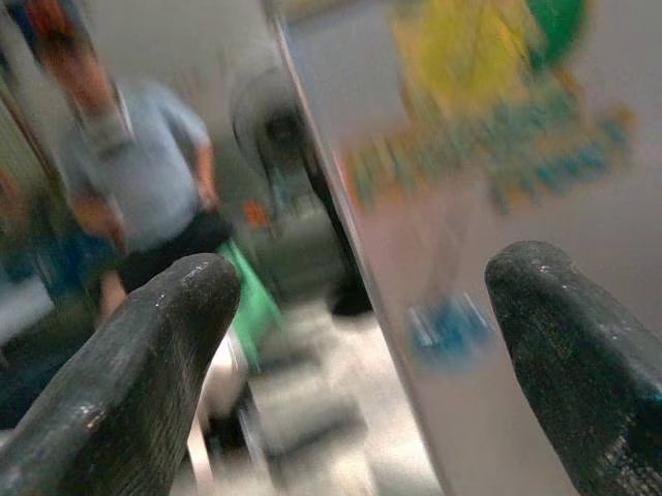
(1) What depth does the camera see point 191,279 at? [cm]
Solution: 8.3 centimeters
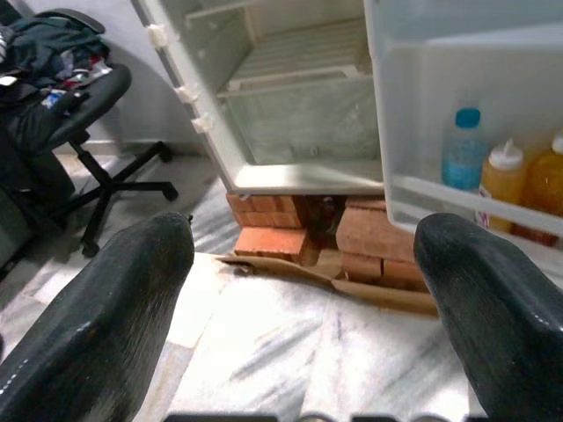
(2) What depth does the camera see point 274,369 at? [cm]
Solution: 84.0 centimeters
